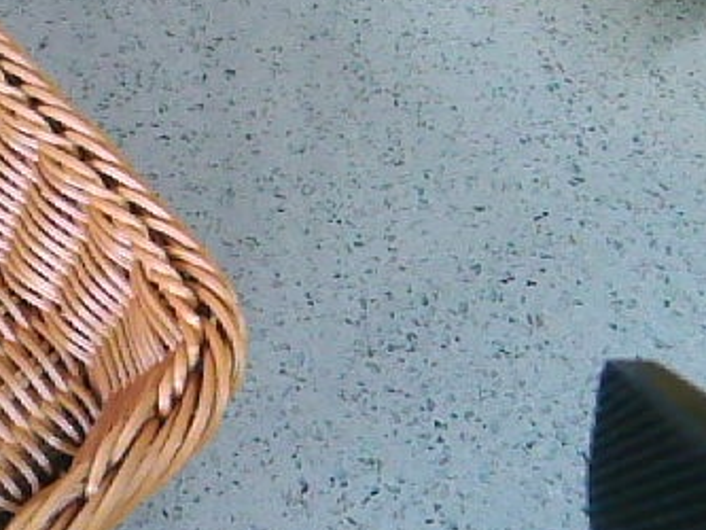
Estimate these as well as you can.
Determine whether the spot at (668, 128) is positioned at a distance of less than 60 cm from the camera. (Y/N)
Y
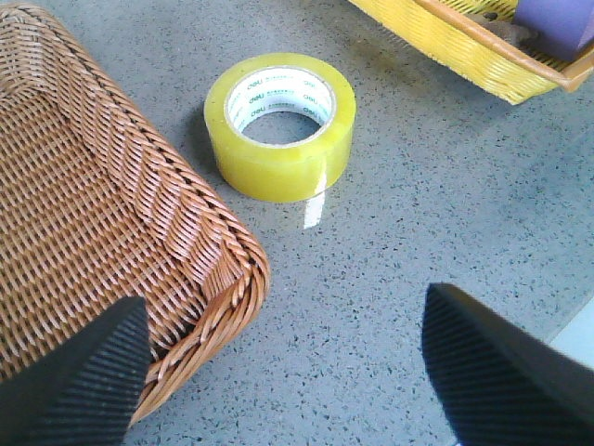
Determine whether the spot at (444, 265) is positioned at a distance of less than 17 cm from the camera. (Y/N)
N
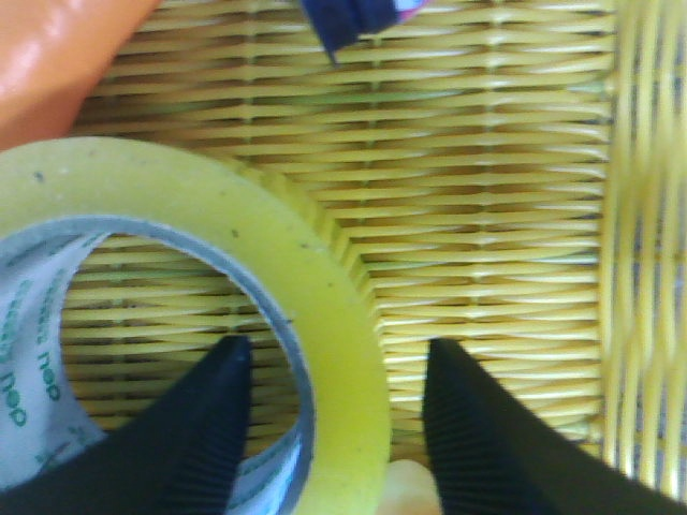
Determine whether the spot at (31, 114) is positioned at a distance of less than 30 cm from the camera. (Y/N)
Y
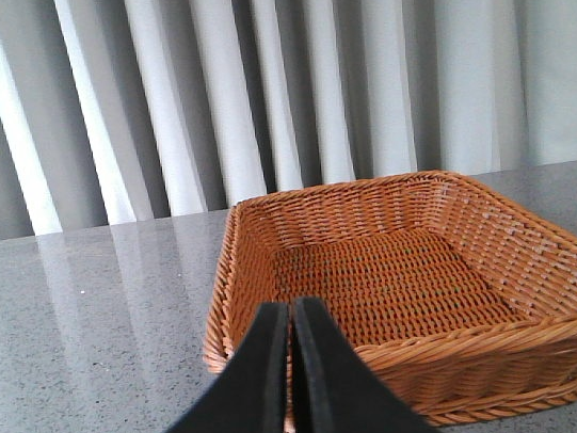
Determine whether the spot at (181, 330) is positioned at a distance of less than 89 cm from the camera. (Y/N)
Y
